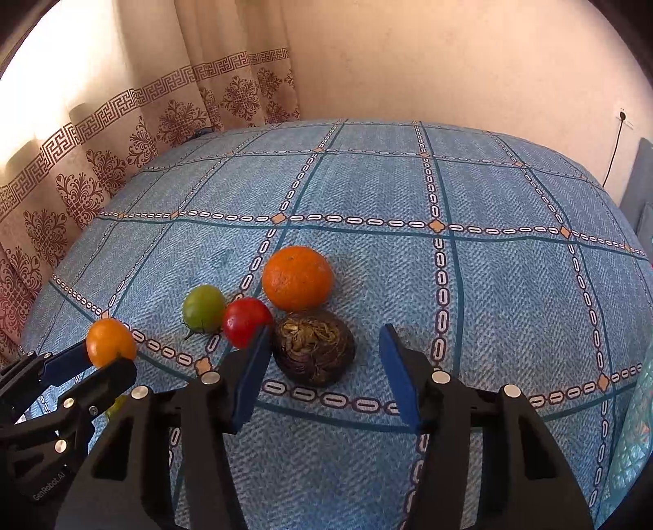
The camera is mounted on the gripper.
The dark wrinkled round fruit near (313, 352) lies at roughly 10.8 cm from the camera.
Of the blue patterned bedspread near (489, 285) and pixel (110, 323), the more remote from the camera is the blue patterned bedspread near (489, 285).
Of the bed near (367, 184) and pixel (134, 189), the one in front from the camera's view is the bed near (367, 184).
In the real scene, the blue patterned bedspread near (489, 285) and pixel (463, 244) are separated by 4.0 cm, point to point.
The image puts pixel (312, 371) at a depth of 10.6 cm.
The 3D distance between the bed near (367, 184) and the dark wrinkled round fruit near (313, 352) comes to 16.5 cm.
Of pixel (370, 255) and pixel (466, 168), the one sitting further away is pixel (466, 168).
